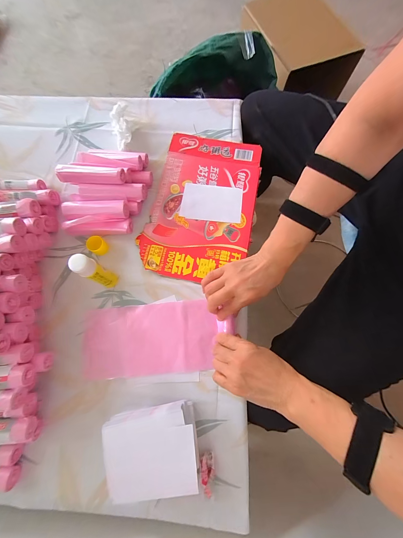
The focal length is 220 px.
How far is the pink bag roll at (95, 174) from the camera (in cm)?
41.4
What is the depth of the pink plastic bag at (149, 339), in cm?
37.1
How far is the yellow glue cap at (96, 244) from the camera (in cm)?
42.0
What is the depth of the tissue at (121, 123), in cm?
48.7
